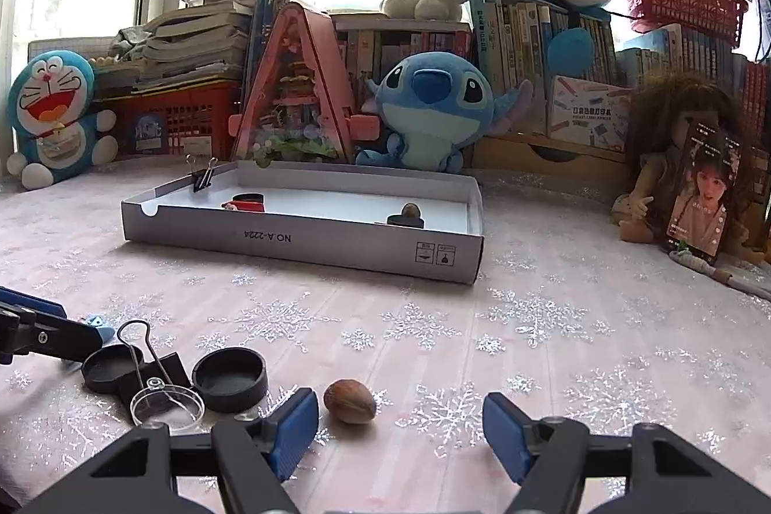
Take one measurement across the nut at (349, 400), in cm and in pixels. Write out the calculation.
Actual size: about 2.0 cm
Edge pixels: (349, 379), (349, 426)
Apparent size = 426 - 379 = 47 px
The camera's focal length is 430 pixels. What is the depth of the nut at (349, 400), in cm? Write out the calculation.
Depth = focal length * actual size / apparent size = 430 * 2.0 / 47 = 18.3 cm
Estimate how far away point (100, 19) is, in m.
0.64
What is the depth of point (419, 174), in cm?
49.6
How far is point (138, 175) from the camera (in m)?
0.56
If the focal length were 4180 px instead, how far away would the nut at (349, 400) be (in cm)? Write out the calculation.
Depth = focal length * actual size / apparent size = 4180 * 2.0 / 47 = 177.9 cm
